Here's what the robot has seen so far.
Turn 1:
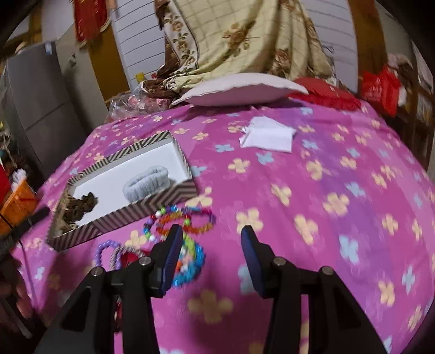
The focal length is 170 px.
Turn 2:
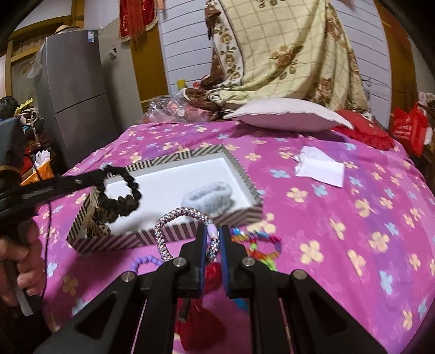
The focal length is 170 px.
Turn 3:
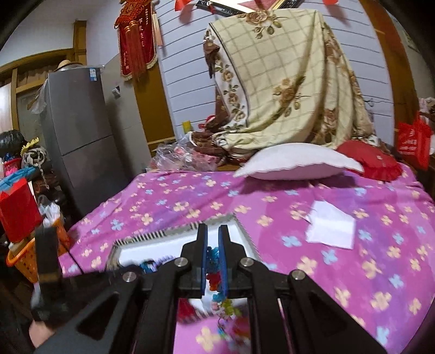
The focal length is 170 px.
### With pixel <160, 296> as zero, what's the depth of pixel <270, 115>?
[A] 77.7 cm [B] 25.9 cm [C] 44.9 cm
A

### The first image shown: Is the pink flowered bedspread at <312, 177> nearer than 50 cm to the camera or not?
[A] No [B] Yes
B

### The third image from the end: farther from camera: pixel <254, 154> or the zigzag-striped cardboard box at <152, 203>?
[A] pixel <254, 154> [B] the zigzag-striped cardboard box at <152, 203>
A

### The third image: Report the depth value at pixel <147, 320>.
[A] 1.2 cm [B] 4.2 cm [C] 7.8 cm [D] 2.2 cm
B

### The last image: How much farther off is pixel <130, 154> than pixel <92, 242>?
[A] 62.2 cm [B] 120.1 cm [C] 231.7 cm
B

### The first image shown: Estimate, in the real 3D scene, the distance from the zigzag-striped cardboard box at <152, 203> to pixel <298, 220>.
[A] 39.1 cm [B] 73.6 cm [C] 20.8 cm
C

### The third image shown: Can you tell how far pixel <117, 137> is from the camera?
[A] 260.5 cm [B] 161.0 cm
B

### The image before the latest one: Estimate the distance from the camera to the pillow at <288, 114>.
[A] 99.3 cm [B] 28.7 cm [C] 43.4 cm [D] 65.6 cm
C

